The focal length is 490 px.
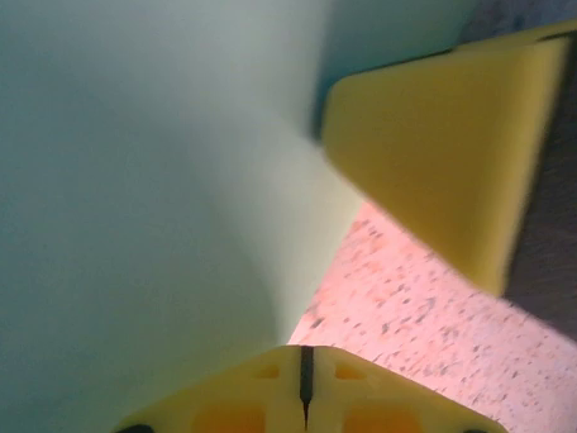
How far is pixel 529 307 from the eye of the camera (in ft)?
0.220

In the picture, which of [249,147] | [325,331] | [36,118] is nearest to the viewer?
[36,118]

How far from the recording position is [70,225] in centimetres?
6.9

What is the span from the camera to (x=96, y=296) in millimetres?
75

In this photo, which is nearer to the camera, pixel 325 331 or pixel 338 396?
pixel 338 396

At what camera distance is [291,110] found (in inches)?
3.35

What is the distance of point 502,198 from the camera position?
63 millimetres

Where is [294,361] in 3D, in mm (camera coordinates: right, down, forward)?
(1, 24, 83)

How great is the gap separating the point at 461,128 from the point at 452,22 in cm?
4.9

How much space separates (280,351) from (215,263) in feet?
0.062

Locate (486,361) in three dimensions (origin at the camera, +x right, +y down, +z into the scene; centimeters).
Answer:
(7.2, 5.2, 17.8)

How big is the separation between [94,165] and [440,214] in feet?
0.161

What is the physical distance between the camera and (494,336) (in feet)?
0.572

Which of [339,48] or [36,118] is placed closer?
[36,118]

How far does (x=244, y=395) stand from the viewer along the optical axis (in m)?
0.073

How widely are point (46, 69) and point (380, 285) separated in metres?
0.087

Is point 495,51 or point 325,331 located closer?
point 495,51

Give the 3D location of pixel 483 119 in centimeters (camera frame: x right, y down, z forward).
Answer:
(2.6, -1.3, 6.3)

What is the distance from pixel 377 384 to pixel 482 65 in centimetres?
4.8

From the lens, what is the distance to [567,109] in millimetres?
58

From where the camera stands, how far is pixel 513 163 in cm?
6.2

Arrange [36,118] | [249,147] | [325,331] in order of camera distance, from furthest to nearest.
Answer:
1. [325,331]
2. [249,147]
3. [36,118]
